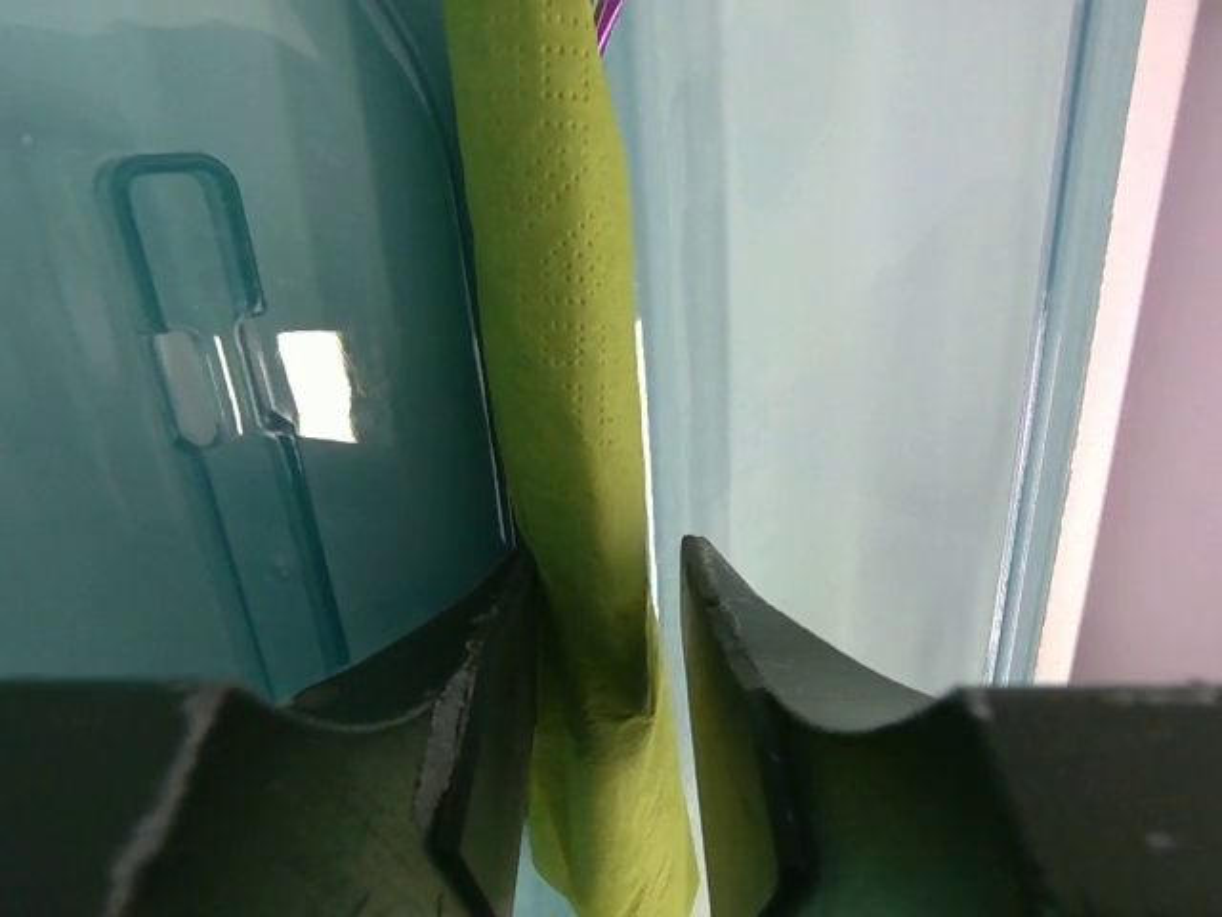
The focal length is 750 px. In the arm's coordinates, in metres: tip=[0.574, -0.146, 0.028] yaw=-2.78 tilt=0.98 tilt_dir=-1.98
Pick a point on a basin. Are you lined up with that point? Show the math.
Basin: pixel (231, 478)
Where the gripper would land if it went straight down: (568, 539)
Gap right in the picture ≈ -0.065 m
Gap up in the picture ≈ 0.027 m
Picture right, in the arm's axes = (cos(yaw), sin(yaw)) = (cos(-2.78), sin(-2.78)) = (-0.935, -0.354)
Picture up, in the arm's axes = (-sin(yaw), cos(yaw)) = (0.354, -0.935)
Move = gap right · picture right + gap up · picture up = -0.065 · (-0.935, -0.354) + 0.027 · (0.354, -0.935) = (0.070, -0.002) m
Target = tip + move = (0.574, -0.146) + (0.070, -0.002) = (0.644, -0.148) m
Distance to move = √(0.070² + (-0.002)²) = 0.070 m
Lined up (within 0.02 m)? 0.070 ≥ 0.02, so no
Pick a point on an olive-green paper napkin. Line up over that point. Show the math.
Olive-green paper napkin: pixel (554, 287)
Where the gripper would land if it went straight down: (568, 539)
Gap right in the picture ≈ -0.027 m
Gap up in the picture ≈ 0.052 m
Picture right, in the arm's axes = (cos(yaw), sin(yaw)) = (cos(-2.78), sin(-2.78)) = (-0.935, -0.354)
Picture up, in the arm's axes = (-sin(yaw), cos(yaw)) = (0.354, -0.935)
Move = gap right · picture right + gap up · picture up = -0.027 · (-0.935, -0.354) + 0.052 · (0.354, -0.935) = (0.044, -0.039) m
Target = tip + move = (0.574, -0.146) + (0.044, -0.039) = (0.618, -0.185) m
Distance to move = √(0.044² + (-0.039)²) = 0.059 m
Lined up before the move (within 0.02 m)? 0.059 ≥ 0.02, so no
